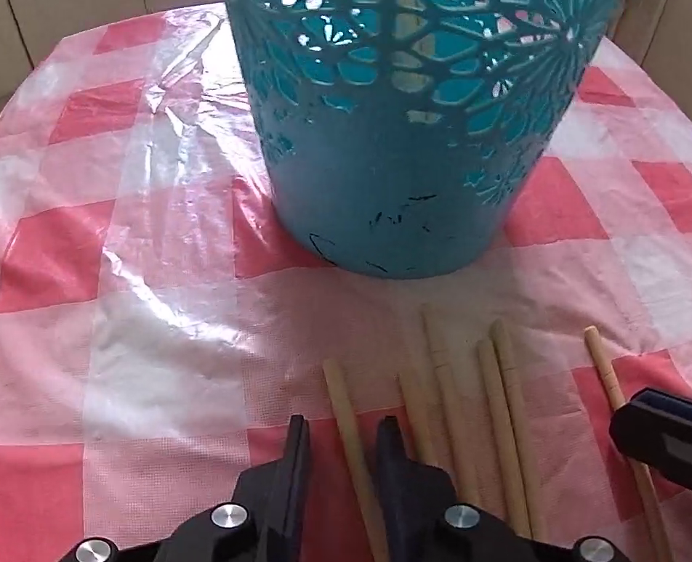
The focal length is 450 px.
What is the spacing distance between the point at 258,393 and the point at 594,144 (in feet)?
0.73

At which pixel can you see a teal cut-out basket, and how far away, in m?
(415, 102), 0.096 m

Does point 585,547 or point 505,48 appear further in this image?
point 505,48

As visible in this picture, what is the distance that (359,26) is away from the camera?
0.270 feet

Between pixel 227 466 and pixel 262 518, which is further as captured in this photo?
pixel 227 466

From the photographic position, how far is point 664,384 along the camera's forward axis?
5.35 inches

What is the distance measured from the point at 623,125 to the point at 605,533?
245mm

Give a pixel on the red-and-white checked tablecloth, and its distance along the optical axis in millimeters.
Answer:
[124, 356], 138 millimeters

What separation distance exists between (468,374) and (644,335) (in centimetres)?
8.1

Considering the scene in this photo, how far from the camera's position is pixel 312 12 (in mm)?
83

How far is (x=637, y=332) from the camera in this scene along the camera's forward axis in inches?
5.90

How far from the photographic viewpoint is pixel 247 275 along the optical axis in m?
0.16

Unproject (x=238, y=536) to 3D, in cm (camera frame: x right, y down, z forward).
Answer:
(-1.9, 4.5, 6.8)

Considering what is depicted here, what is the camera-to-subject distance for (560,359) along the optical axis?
142mm

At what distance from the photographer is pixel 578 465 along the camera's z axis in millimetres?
120

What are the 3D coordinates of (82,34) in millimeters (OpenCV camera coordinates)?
(-222, -217, 292)

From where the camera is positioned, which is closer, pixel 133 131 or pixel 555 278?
pixel 555 278

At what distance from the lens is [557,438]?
125mm

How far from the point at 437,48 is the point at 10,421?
170 mm
